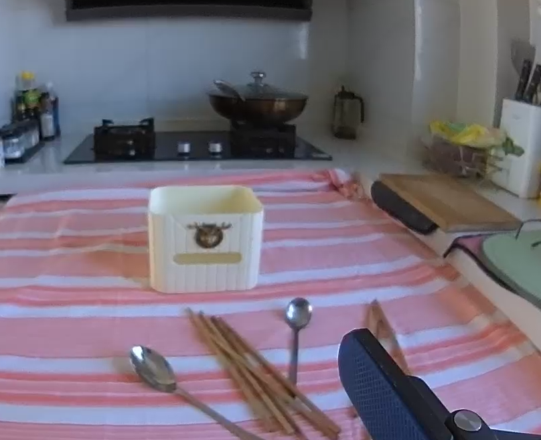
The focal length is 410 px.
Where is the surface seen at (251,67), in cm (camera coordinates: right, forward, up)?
(-5.3, 148.1, 56.6)

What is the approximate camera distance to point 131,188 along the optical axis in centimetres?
91.8

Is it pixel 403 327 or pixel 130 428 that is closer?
pixel 130 428

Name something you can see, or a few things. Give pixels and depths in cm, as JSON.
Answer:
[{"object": "cream utensil holder", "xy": [204, 238], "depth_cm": 55.3}, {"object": "wok", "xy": [258, 102], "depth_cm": 113.3}, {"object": "small spoon", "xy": [296, 322], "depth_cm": 53.2}, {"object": "large spoon", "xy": [194, 397], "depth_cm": 39.5}]

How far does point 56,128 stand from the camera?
131.4cm

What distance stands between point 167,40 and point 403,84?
0.835 m

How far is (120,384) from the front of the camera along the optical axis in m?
0.395

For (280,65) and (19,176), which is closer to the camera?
(19,176)

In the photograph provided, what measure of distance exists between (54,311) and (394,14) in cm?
124.3

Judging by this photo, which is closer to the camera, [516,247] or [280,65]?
[516,247]

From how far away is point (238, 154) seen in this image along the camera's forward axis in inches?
45.44

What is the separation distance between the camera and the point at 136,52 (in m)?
1.351

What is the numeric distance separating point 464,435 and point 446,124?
1221 mm

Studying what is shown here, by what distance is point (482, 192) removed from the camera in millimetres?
977

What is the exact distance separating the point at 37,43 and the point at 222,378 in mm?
1382

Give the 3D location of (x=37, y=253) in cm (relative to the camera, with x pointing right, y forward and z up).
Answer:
(-39.9, 63.4, -6.1)

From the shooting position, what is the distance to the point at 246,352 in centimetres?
47.4

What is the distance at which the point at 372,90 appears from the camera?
1.386 m
